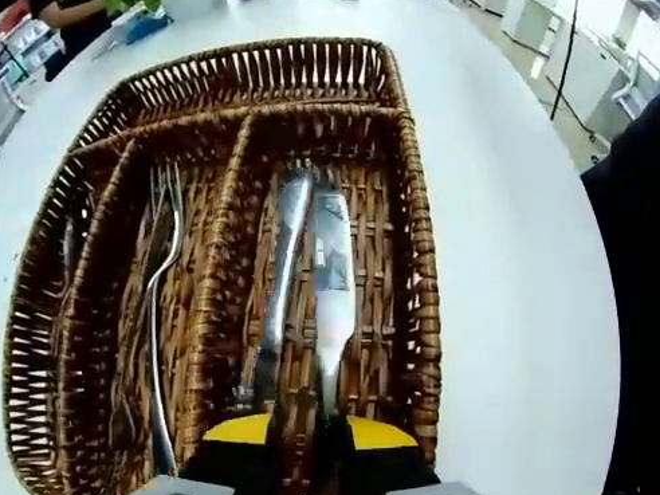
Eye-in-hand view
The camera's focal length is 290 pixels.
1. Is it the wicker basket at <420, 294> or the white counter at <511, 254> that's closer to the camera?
the wicker basket
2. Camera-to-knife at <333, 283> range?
roughly 14.0 centimetres
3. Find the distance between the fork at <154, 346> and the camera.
roughly 12.9 centimetres
